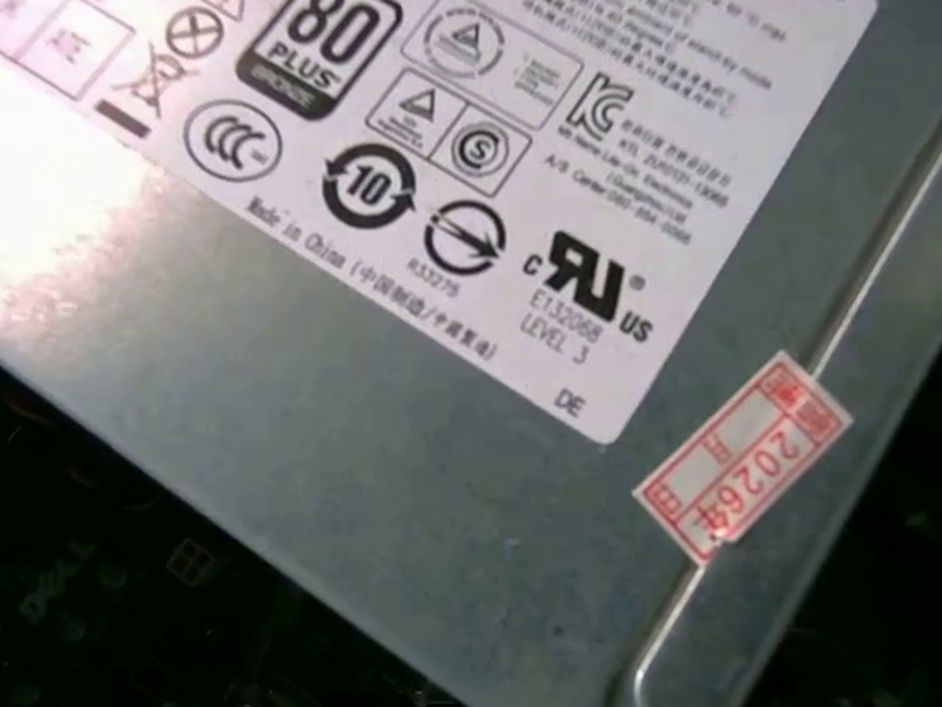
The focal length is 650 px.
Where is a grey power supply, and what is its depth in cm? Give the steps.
Position in the image: (449, 398)
Opposite edges: (22, 379), (921, 379)
Size in pixels = 921 − 22 = 899 px
True size ≈ 6.4 cm
Depth = focal length × true size ÷ size in pixels = 650 × 6.4 ÷ 899 = 4.6 cm
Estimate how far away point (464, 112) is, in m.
0.050
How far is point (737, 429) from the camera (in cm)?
4.5
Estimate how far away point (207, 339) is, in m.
0.047
